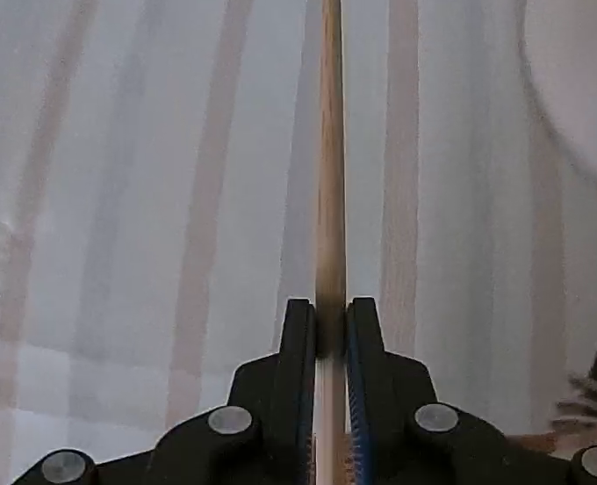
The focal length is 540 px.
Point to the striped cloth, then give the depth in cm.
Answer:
(147,104), 24.2 cm

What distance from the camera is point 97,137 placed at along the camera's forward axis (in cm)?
23.9

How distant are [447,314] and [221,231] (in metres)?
0.10

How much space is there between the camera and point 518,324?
0.22m

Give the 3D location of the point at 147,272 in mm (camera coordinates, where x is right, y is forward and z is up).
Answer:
(-65, 225, -14)

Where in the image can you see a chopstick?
(328, 148)

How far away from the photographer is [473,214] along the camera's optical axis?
0.23 meters

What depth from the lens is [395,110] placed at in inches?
9.38

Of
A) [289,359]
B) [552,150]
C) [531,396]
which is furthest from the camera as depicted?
[552,150]

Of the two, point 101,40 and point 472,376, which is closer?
point 472,376

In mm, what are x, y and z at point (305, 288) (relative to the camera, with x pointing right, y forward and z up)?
(3, 223, -19)

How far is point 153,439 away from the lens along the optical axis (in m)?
0.21

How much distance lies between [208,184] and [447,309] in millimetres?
116

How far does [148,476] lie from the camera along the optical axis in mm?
69

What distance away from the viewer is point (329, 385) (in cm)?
13.0

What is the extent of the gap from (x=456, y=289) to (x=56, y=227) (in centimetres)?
17.9

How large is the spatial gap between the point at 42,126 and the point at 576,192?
0.852 feet

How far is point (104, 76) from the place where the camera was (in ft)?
0.81

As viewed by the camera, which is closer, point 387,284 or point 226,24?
point 387,284
